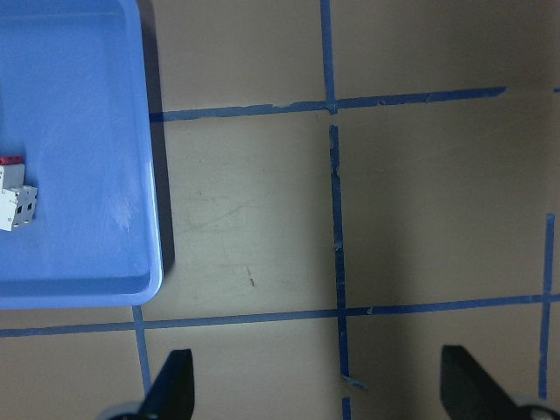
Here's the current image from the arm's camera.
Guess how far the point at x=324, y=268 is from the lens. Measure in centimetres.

Roughly 46.9 cm.

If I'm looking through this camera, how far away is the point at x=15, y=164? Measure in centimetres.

It's 43.2 cm away.

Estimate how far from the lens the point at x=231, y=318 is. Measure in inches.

It's roughly 18.9 in from the lens.

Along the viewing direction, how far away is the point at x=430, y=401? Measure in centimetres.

It's roughly 50.0 cm from the lens.

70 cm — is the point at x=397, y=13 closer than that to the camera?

Yes.

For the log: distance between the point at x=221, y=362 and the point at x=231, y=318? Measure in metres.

About 0.058 m.

